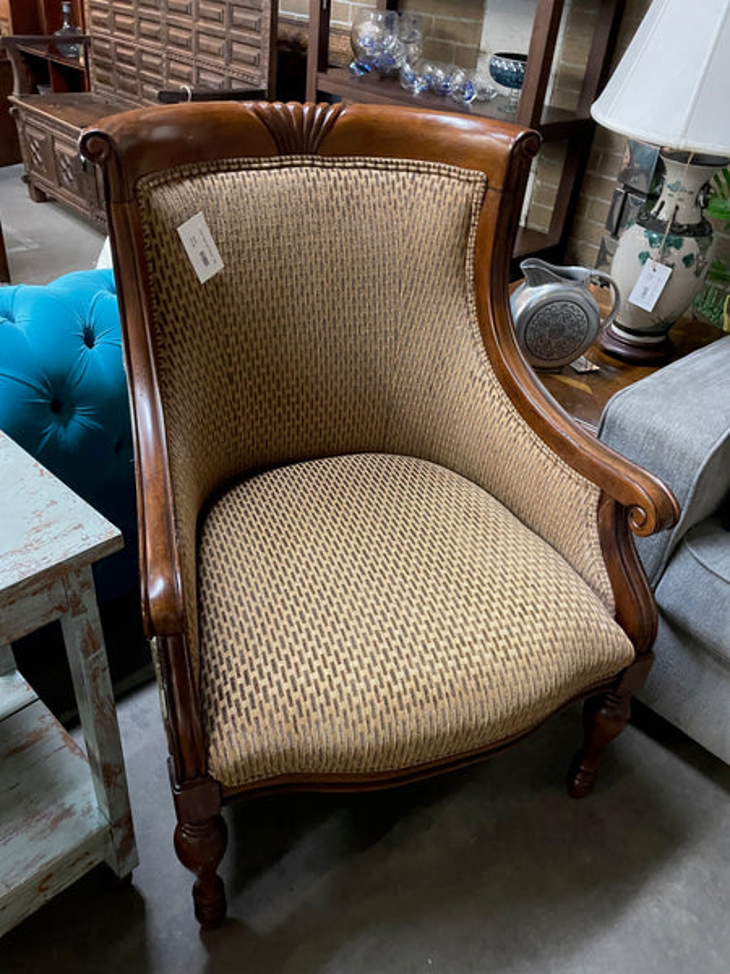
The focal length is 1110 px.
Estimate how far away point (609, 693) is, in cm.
155.6
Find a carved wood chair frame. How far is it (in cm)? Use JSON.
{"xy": [516, 377], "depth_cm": 157.8}
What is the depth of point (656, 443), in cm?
159.5
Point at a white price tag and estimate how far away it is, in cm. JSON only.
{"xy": [200, 247], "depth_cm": 147.0}
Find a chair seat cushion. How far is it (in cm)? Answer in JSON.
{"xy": [383, 624], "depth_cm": 139.5}
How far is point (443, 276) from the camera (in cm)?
161.4
